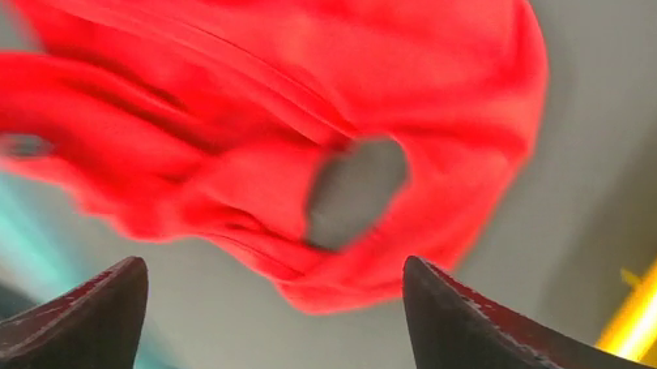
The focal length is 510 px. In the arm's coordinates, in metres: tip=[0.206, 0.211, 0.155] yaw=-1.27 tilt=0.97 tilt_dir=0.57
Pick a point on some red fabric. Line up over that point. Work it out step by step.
Red fabric: pixel (237, 29)
Going straight down, the gripper lands at: (363, 246)
Gap right in the image ~ -0.056 m
Gap up in the image ~ 0.109 m
Image right, in the arm's axes = (cos(yaw), sin(yaw)) = (cos(-1.27), sin(-1.27)) = (0.296, -0.955)
Image up, in the arm's axes = (-sin(yaw), cos(yaw)) = (0.955, 0.296)
Move = gap right * image right + gap up * image up = -0.056 * (0.296, -0.955) + 0.109 * (0.955, 0.296) = (0.088, 0.086) m
New position = tip + move = (0.206, 0.211) + (0.088, 0.086) = (0.294, 0.297) m
Length of the move = sqrt(0.088**2 + 0.086**2) = 0.123 m
Lined up before the move (within 0.02 m)? 0.123 >= 0.02, so no
